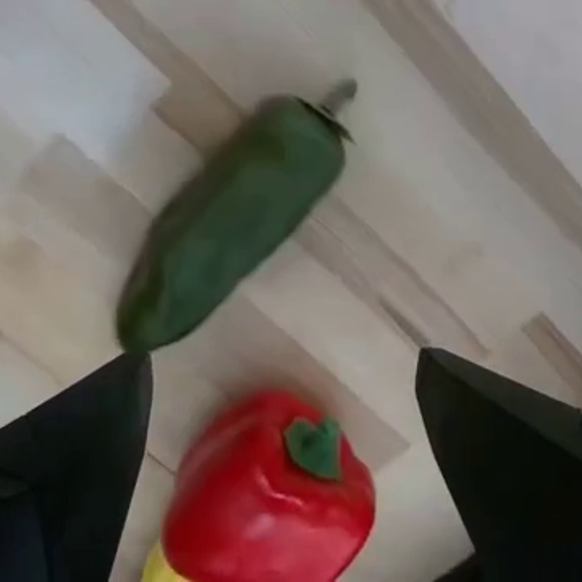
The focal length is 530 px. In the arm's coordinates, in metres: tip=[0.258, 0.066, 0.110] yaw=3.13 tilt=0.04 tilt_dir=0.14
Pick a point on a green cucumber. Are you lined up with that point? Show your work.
Green cucumber: at (227, 217)
Where the gripper would land: (289, 249)
Error right in the image ≈ -0.023 m
Error up in the image ≈ 0.012 m
Image right, in the arm's axes = (cos(yaw), sin(yaw)) = (cos(3.13), sin(3.13)) = (-1.000, 0.012)
Image up, in the arm's axes = (-sin(yaw), cos(yaw)) = (-0.012, -1.000)
Move = error right × image right + error up × image up = -0.023 × (-1.000, 0.012) + 0.012 × (-0.012, -1.000) = (0.023, -0.012) m
Goal = tip + move = (0.258, 0.066) + (0.023, -0.012) = (0.281, 0.054) m
Length of the move = √(0.023² + (-0.012)²) = 0.026 m
Lined up (within 0.02 m)? 0.026 ≥ 0.02, so no
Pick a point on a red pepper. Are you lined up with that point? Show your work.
Red pepper: at (267, 495)
Where the gripper would land: (289, 249)
Error right in the image ≈ -0.007 m
Error up in the image ≈ -0.080 m
Image right, in the arm's axes = (cos(yaw), sin(yaw)) = (cos(3.13), sin(3.13)) = (-1.000, 0.012)
Image up, in the arm's axes = (-sin(yaw), cos(yaw)) = (-0.012, -1.000)
Move = error right × image right + error up × image up = -0.007 × (-1.000, 0.012) + (-0.080) × (-0.012, -1.000) = (0.008, 0.080) m
Goal = tip + move = (0.258, 0.066) + (0.008, 0.080) = (0.266, 0.146) m
Length of the move = √(0.008² + 0.080²) = 0.080 m
Lined up (within 0.02 m)? 0.080 ≥ 0.02, so no
